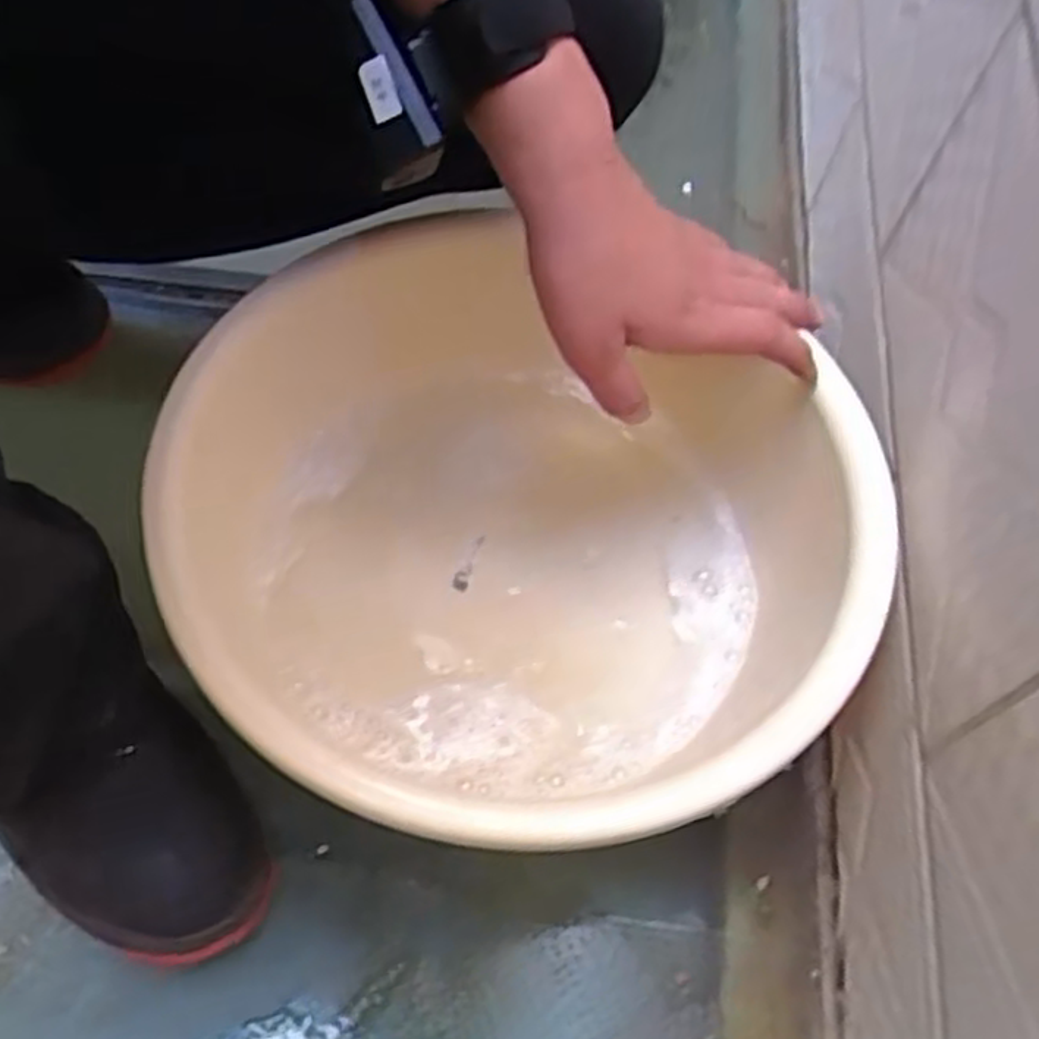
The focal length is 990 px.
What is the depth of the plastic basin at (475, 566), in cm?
50.1
